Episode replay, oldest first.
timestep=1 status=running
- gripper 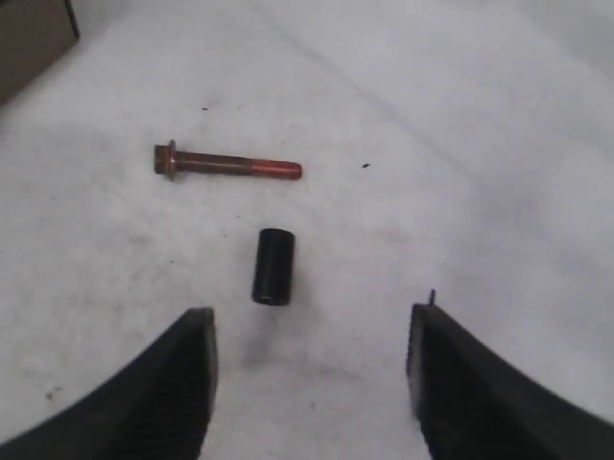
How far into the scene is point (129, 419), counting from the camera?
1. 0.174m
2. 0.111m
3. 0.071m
3.
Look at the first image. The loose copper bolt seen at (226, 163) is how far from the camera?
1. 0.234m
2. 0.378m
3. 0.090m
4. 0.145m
1.
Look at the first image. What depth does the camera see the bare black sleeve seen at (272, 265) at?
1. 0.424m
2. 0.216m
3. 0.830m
2.
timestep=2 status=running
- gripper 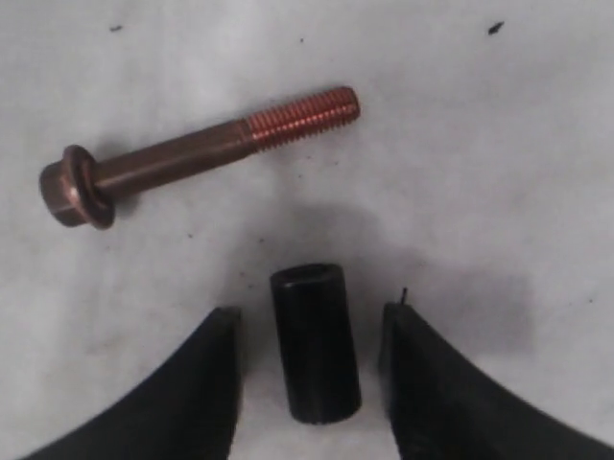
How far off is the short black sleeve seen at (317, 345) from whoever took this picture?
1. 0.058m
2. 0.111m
2.
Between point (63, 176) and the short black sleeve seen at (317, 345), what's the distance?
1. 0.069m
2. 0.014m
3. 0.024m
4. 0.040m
1.
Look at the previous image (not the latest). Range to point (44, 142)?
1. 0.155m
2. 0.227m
2.
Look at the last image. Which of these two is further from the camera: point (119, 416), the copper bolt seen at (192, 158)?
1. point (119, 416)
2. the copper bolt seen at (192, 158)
2.
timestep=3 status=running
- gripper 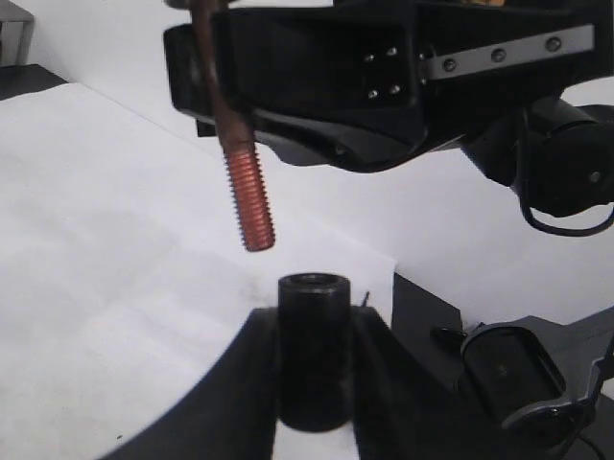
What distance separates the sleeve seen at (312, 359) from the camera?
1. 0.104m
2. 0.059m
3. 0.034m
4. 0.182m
1.
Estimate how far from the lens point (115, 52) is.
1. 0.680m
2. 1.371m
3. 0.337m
1.
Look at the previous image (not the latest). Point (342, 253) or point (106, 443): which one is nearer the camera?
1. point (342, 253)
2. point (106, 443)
2.
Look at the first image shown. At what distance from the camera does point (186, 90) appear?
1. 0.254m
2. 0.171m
1.
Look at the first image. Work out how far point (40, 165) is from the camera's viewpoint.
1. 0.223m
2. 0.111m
1.
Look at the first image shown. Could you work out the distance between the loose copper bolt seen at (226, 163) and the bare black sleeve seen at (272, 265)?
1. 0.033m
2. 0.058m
2.
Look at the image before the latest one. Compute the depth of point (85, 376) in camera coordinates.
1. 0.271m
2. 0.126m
2.
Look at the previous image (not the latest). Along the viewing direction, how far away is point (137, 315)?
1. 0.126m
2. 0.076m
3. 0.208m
1.
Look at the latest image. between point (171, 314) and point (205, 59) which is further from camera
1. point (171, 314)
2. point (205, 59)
1.
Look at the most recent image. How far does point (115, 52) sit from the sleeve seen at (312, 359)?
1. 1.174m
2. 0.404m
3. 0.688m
3.
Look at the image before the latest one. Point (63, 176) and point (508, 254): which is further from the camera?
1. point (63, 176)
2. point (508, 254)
2.
